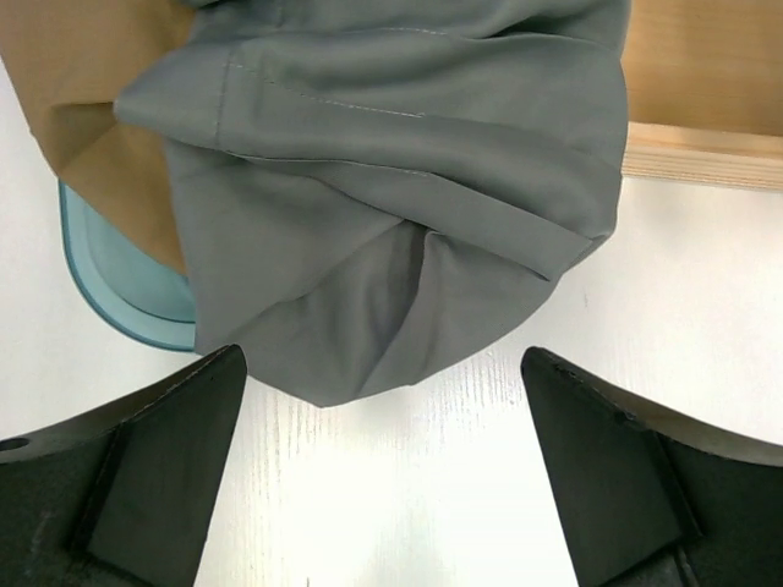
**Question:** As the image shows it, is the grey cloth at (395, 168) left or right of the fabric at (69, 54)?
[A] right
[B] left
**Answer:** [A]

**Question:** Is 7 inches of forward travel enough to carry the fingertips beyond the point where they line up with the grey cloth at (395, 168)?
[A] Yes
[B] No
**Answer:** [A]

**Question:** in the photo, does the fabric at (69, 54) have to go down or up to get to the grey cloth at (395, 168)?
[A] down
[B] up
**Answer:** [A]

**Question:** Is 3 inches of forward travel enough to carry the fingertips beyond the point where they line up with the fabric at (69, 54)?
[A] No
[B] Yes
**Answer:** [A]

